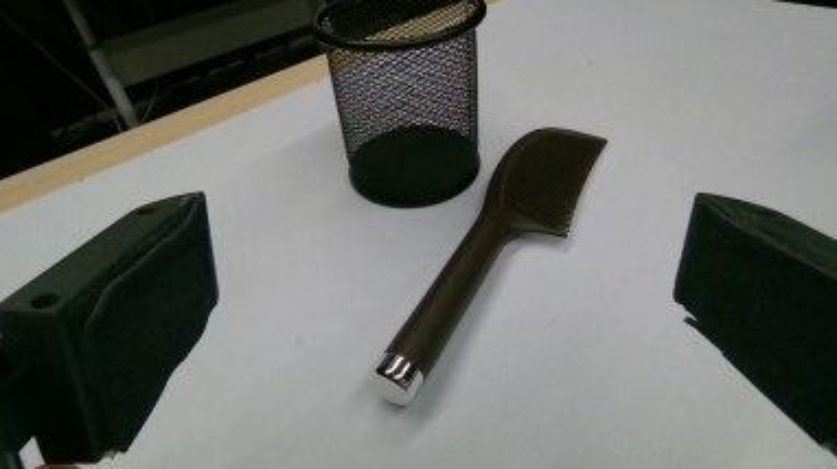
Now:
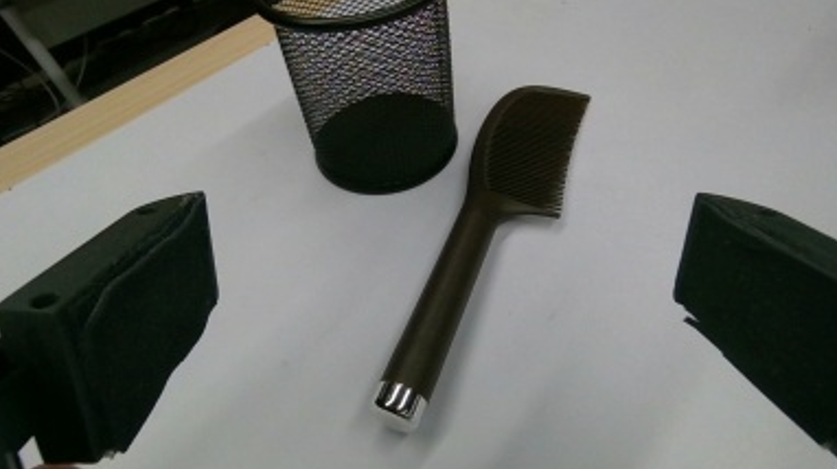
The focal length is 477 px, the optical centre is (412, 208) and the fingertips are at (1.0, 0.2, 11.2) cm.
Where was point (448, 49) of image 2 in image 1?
[475, 81]
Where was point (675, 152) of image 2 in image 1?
[685, 191]
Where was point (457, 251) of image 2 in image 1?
[467, 255]
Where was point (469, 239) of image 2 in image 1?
[480, 246]
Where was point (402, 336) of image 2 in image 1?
[407, 320]
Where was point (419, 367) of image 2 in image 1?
[420, 345]
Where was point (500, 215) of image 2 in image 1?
[511, 231]
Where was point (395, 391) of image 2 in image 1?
[396, 362]
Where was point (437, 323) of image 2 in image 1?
[441, 312]
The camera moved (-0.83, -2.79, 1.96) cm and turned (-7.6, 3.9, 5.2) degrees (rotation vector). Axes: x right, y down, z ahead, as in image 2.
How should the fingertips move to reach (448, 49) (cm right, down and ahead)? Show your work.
Same point in image 1: (475, 81)
Lens distortion: small
Corrected for the turn = (475, 81) rotated by (7.6, -3.9, -5.2) degrees = (429, 7)
Shift in y = 7 - 49 = -42 px
Pixels from centre = 7 - 208 = -201 px
Depth = (focal length · move down - pixels from centre · move ahead) / shift = (477 · (-2.79) - (-201) · 1.96) / (-42) = (-1330.83 - (-393.96)) / (-42) = -936.87 / (-42) = 22.3 cm
Right of the camera = (x - centre x) · depth / focal length = (448 - 412) · 22.3 / 477 = 1.7 cm
Down from the camera = (y - centre y) · depth / focal length = (49 - 208) · 22.3 / 477 = -7.4 cm
Offset = (right, down, depth) - fingertips = (1.7, -7.4, 22.3) - (1.0, 0.2, 11.2) = (0.7, -7.6, 11.1) cm
If I closed now, would that point be between the fingertips? no
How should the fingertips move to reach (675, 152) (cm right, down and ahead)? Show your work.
Same point in image 1: (685, 191)
Lens distortion: small
Corrected for the turn = (685, 191) rotated by (7.6, -3.9, -5.2) degrees = (642, 106)
Shift in y = 106 - 152 = -46 px
Pixels from centre = 106 - 208 = -102 px
Depth = (focal length · move down - pixels from centre · move ahead) / shift = (477 · (-2.79) - (-102) · 1.96) / (-46) = (-1330.83 - (-199.92)) / (-46) = -1130.91 / (-46) = 24.6 cm
Right of the camera = (x - centre x) · depth / focal length = (675 - 412) · 24.6 / 477 = 13.6 cm
Down from the camera = (y - centre y) · depth / focal length = (152 - 208) · 24.6 / 477 = -2.9 cm
Offset = (right, down, depth) - fingertips = (13.6, -2.9, 24.6) - (1.0, 0.2, 11.2) = (12.6, -3.1, 13.4) cm
If I closed now, would that point be between the fingertips? no
